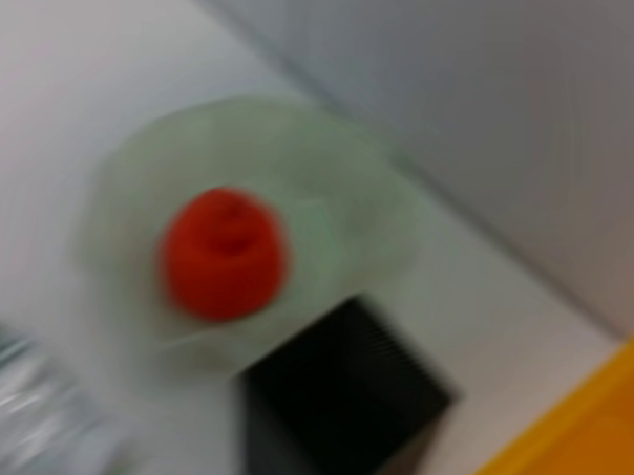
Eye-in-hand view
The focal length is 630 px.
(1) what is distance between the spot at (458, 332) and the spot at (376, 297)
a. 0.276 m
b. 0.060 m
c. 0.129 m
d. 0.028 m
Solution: b
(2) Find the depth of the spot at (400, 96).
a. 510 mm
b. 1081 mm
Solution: a
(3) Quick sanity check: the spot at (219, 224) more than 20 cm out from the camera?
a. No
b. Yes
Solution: b
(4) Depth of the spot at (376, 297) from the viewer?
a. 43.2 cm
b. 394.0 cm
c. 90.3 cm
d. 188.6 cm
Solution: a
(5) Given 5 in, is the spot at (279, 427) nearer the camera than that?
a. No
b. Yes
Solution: a
